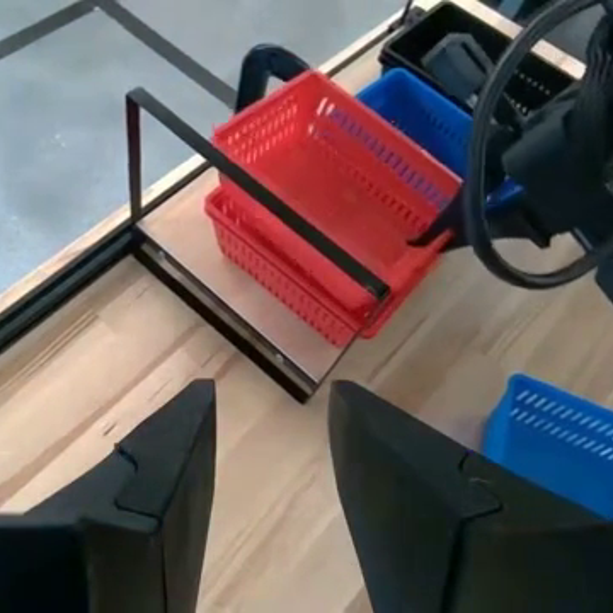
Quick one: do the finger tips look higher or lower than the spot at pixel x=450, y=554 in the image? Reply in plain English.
In the image, the finger tips appear higher than the spot at pixel x=450, y=554.
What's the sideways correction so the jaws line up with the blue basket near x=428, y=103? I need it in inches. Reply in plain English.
Looks like 6.1 inches to the right.
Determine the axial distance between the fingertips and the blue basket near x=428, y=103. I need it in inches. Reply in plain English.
Looks like 16.0 inches.
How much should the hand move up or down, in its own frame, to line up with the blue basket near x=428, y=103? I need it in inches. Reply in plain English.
Roughly 2.5 inches up.
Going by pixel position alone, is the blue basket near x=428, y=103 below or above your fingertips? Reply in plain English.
In the image, the blue basket near x=428, y=103 is above the fingertips.
